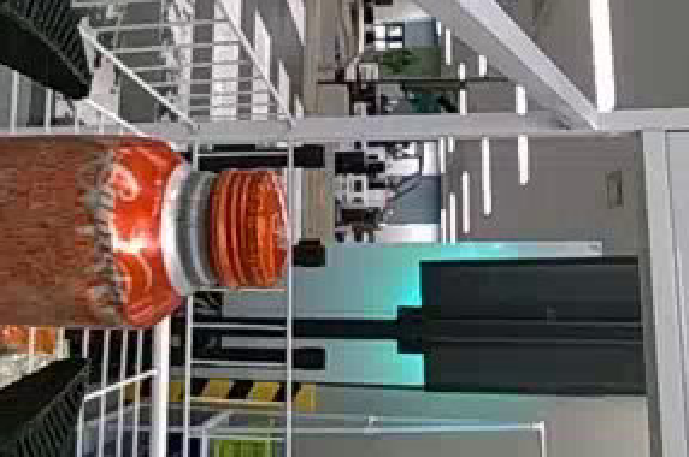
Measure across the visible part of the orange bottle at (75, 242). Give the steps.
True span: about 6.0 cm
Opposite edges: (75, 135), (75, 325)
Span in pixels = 325 - 135 = 190 px
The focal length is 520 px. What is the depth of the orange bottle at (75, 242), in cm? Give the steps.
Depth = focal length * true span / span in pixels = 520 * 6.0 / 190 = 16.4 cm
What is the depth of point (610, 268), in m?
1.233
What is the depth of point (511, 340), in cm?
122.9
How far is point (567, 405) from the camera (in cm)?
184.2
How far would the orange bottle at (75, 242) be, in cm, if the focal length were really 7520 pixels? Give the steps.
Depth = focal length * true span / span in pixels = 7520 * 6.0 / 190 = 237.5 cm
